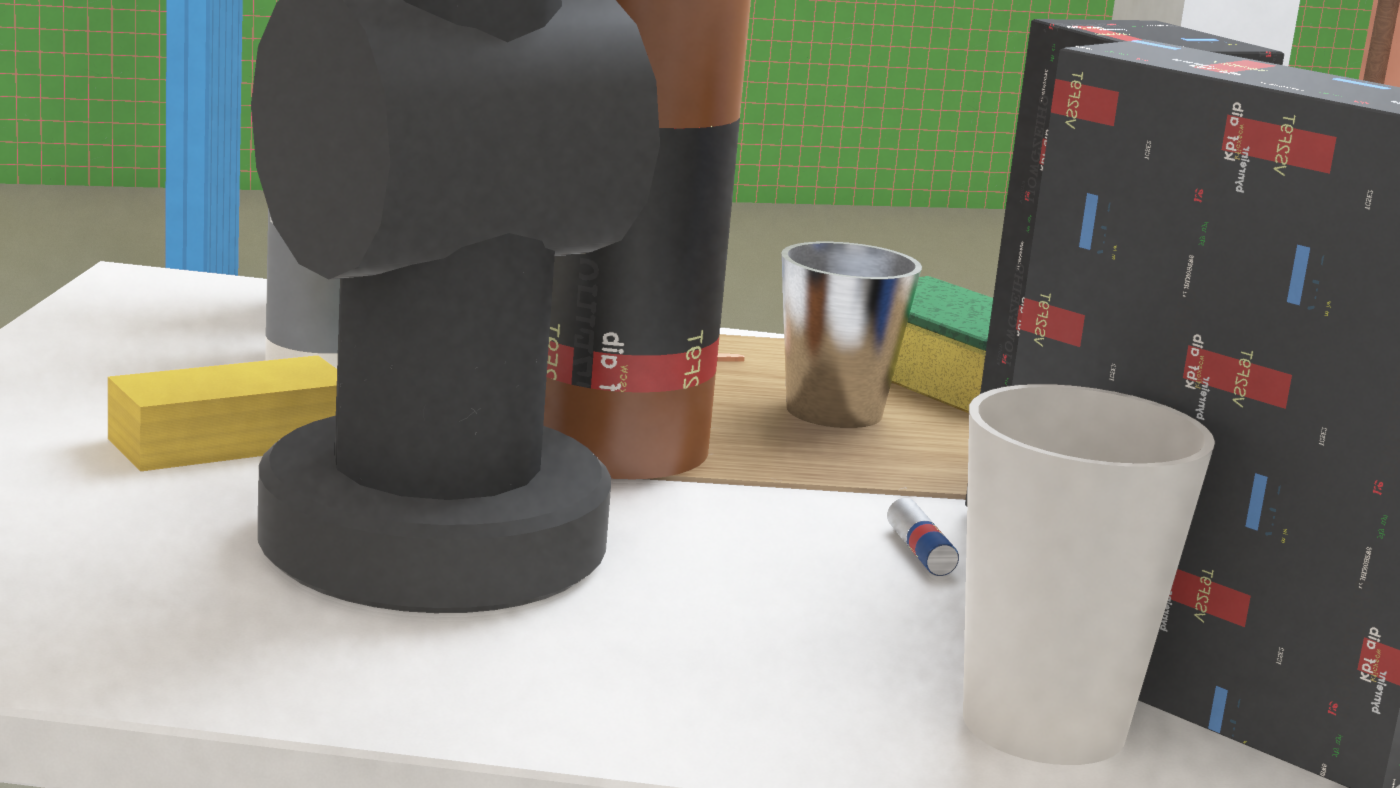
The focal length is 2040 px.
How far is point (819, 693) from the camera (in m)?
0.711
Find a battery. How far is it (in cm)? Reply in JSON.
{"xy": [923, 537], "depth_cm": 82.5}
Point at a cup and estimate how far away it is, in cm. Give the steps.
Location: (843, 329)
Endpoints: (784, 335), (903, 335)
Apparent size = 903 - 784 = 119 px
True size ≈ 5.6 cm
Distance from the camera = focal length · true size / apparent size = 2040 · 5.6 / 119 = 96.0 cm
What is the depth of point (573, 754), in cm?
65.4
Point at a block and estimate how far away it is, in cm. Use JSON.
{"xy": [216, 410], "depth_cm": 86.2}
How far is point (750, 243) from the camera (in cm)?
434.0
